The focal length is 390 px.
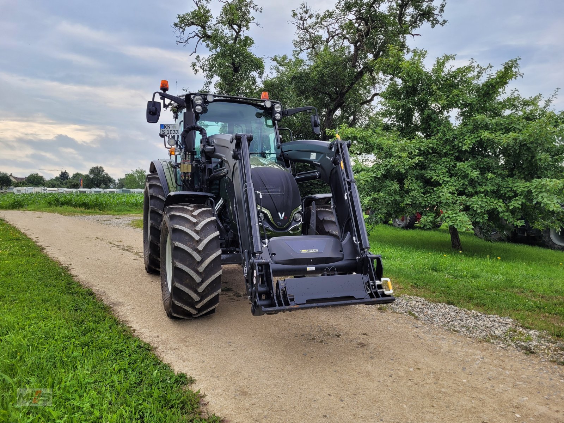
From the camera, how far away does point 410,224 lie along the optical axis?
57.4 feet

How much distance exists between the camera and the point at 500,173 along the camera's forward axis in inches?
352

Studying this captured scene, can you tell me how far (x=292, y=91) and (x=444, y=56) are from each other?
9.03 meters

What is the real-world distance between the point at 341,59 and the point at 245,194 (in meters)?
15.5

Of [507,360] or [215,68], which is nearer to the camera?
[507,360]

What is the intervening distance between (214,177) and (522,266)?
6862mm

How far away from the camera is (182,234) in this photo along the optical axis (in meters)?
4.04

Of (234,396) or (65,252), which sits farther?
(65,252)

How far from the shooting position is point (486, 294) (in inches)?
236

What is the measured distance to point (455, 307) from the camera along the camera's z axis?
543 centimetres

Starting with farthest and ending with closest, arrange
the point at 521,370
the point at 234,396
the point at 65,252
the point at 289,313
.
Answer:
the point at 65,252, the point at 289,313, the point at 521,370, the point at 234,396

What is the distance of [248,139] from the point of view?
4.09 metres

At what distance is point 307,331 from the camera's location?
4.37 metres

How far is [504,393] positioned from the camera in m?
3.13

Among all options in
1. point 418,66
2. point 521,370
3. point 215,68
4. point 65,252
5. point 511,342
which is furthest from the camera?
point 215,68

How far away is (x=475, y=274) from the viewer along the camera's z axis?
7246 mm

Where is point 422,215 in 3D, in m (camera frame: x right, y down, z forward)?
(3.49, 0.10, 9.61)

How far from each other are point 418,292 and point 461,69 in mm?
6535

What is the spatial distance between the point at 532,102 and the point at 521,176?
7.63ft

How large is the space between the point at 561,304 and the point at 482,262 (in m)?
2.93

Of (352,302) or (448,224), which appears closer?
(352,302)

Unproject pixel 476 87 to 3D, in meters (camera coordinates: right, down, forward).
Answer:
(4.85, -3.09, 9.64)

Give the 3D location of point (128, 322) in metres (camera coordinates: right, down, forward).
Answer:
(-1.78, 1.28, 4.50)
